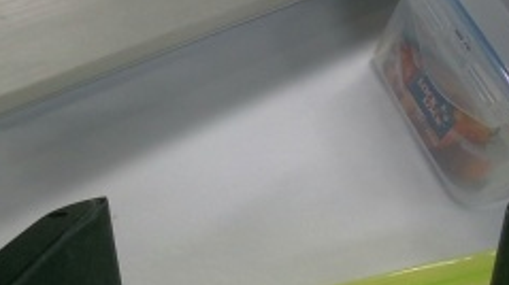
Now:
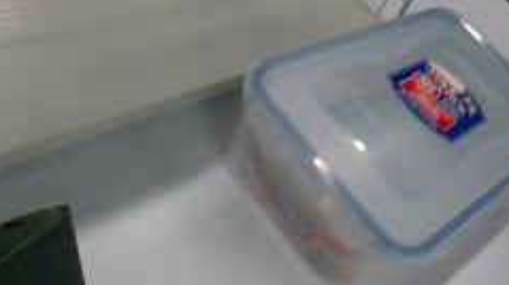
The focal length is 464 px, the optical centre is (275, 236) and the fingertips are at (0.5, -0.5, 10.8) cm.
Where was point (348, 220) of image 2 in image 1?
[494, 91]
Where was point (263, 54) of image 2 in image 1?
out of view
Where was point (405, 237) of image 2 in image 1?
out of view
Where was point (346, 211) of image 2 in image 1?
[493, 81]
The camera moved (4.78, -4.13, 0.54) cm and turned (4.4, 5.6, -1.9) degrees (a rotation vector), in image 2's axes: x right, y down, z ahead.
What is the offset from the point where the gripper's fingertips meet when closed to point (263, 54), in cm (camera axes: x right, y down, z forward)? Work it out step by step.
Same point in image 1: out of view, so can't triangulate
Depth by eye: about 31.1 cm
Right of the camera = (x - centre x) * depth / focal length = (263 - 275) * 31.1 / 464 = -0.8 cm
Down from the camera = (y - centre y) * depth / focal length = (54 - 236) * 31.1 / 464 = -12.2 cm
From the fingertips = (right, down, depth) - fingertips = (-0.8, -12.2, 31.1) - (0.5, -0.5, 10.8) = (-1.3, -11.7, 20.3) cm
Would closing now pinch that exact spot? no
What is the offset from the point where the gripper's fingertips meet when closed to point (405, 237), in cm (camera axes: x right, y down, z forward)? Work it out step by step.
Same point in image 1: out of view, so can't triangulate
Depth by eye: about 20.3 cm
Right of the camera = (x - centre x) * depth / focal length = (405 - 275) * 20.3 / 464 = 5.7 cm
Down from the camera = (y - centre y) * depth / focal length = (237 - 236) * 20.3 / 464 = 0.0 cm
From the fingertips = (right, down, depth) - fingertips = (5.7, 0.0, 20.3) - (0.5, -0.5, 10.8) = (5.2, 0.5, 9.5) cm
Would closing now pinch that exact spot? no
